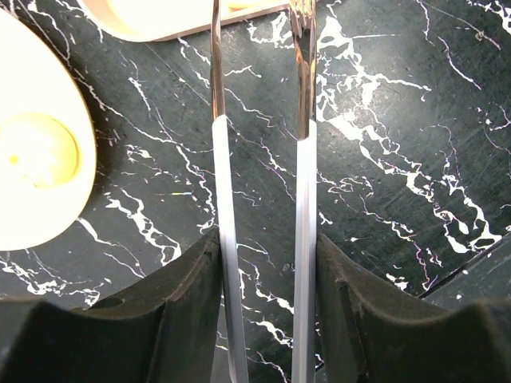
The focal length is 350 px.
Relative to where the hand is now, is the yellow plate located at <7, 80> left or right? left
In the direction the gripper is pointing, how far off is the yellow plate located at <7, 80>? 14.9cm
